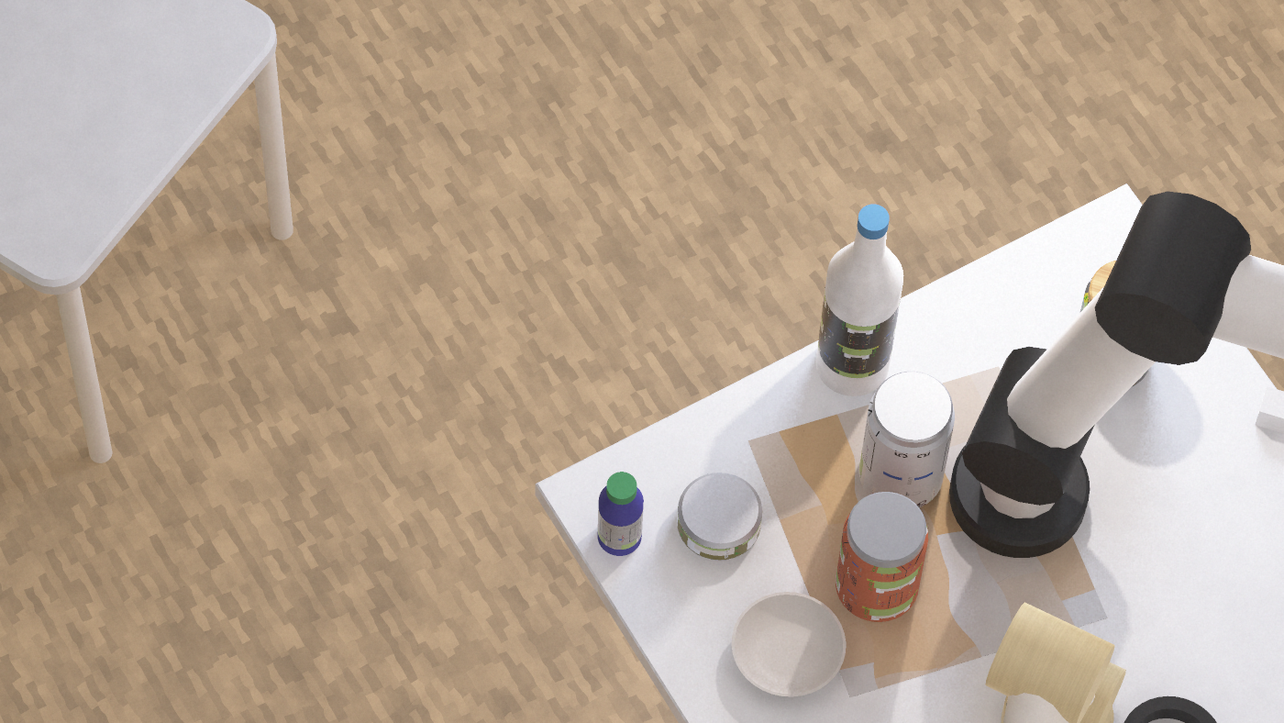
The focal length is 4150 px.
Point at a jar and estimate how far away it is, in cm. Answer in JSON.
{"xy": [907, 437], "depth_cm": 407.0}
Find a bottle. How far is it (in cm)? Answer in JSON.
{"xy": [860, 309], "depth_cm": 410.1}
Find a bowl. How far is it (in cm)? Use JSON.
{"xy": [788, 644], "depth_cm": 412.6}
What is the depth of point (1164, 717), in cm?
409.9
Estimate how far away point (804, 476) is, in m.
4.218
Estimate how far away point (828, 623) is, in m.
4.124
